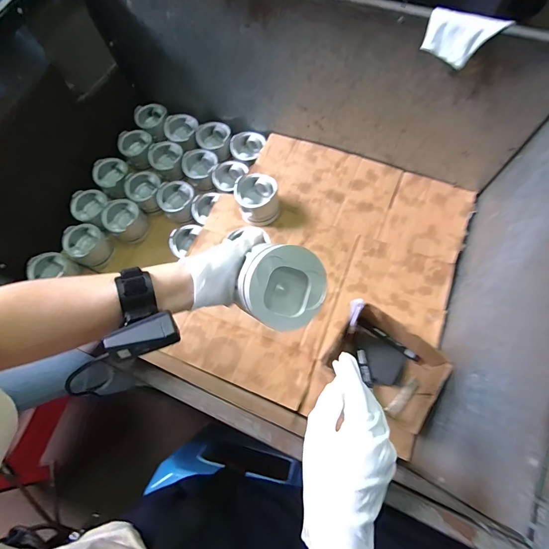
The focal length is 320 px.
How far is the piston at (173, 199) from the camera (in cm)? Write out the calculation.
Edges: (177, 180), (177, 223)
Real size ≈ 12.8 cm
Apparent size = 223 − 180 = 43 px
Depth = focal length × real size / apparent size = 320 × 12.8 / 43 = 95.3 cm
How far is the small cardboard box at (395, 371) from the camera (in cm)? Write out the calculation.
Edges: (340, 331), (436, 400)
Real size ≈ 24.2 cm
Apparent size = √((436 − 340)² + (400 − 331)²) = 118 px
Depth = focal length × real size / apparent size = 320 × 24.2 / 118 = 65.6 cm
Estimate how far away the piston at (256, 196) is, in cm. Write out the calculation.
Edges: (256, 173), (256, 225)
Real size ≈ 13.8 cm
Apparent size = 225 − 173 = 52 px
Depth = focal length × real size / apparent size = 320 × 13.8 / 52 = 84.9 cm
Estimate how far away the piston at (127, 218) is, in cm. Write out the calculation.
Edges: (101, 221), (148, 221)
Real size ≈ 13.8 cm
Apparent size = 148 − 101 = 47 px
Depth = focal length × real size / apparent size = 320 × 13.8 / 47 = 94.0 cm
